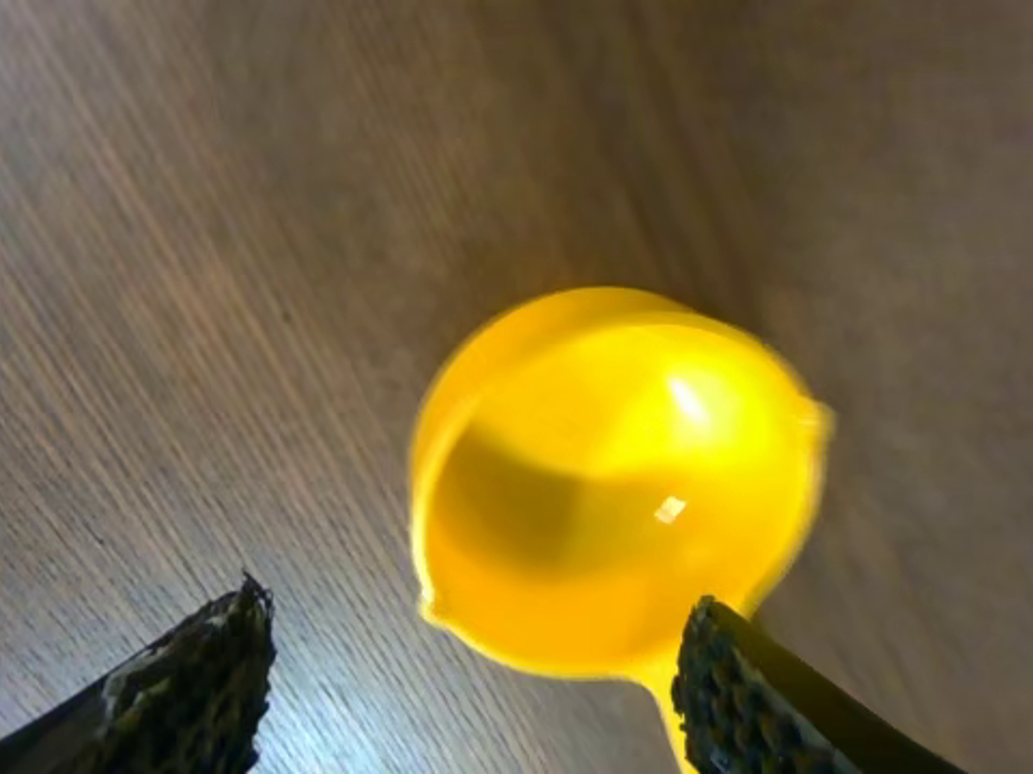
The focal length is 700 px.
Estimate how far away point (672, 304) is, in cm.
13.0
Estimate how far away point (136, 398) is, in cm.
12.6
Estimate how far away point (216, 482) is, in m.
0.13
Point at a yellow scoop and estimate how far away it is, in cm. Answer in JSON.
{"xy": [623, 428], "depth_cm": 13.3}
